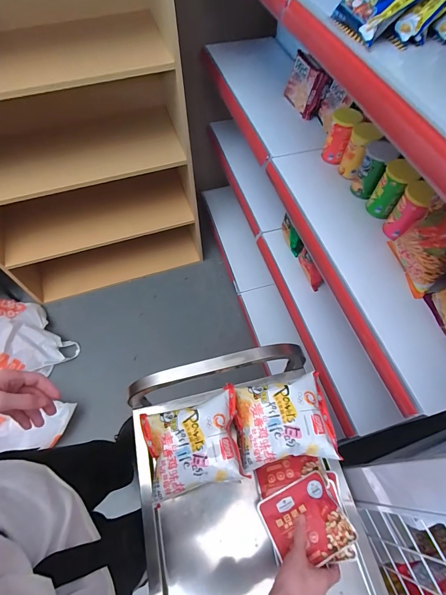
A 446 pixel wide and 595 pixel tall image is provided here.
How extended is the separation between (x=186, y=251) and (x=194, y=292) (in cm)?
22.2

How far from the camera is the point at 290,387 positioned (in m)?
0.572

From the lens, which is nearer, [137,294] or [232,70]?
[232,70]

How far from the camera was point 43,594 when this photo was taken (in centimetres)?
29.1

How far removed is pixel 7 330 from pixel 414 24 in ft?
5.234

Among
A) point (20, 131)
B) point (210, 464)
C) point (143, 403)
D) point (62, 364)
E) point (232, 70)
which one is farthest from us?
point (62, 364)

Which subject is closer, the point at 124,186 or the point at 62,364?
the point at 124,186

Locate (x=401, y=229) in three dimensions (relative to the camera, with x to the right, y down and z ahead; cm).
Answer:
(37.8, -14.3, 65.7)

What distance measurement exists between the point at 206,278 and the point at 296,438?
1.257 m

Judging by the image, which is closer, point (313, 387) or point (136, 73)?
point (313, 387)

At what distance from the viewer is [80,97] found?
1194 mm

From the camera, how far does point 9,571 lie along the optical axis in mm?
283

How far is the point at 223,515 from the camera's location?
1223 mm

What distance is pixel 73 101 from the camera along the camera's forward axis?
3.950 ft

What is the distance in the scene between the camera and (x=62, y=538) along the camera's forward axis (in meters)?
0.365

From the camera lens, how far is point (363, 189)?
74.2 centimetres

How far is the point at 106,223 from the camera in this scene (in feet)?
4.349

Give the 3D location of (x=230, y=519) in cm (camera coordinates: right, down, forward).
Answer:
(3.1, 85.6, 120.1)

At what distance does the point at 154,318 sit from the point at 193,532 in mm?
944

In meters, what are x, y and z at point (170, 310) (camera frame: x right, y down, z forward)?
(-0.279, 0.071, 1.657)

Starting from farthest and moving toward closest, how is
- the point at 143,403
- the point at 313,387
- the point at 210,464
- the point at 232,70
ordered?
the point at 232,70
the point at 143,403
the point at 313,387
the point at 210,464

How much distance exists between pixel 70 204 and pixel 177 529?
52.53 inches

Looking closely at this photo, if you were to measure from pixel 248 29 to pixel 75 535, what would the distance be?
1.471 metres
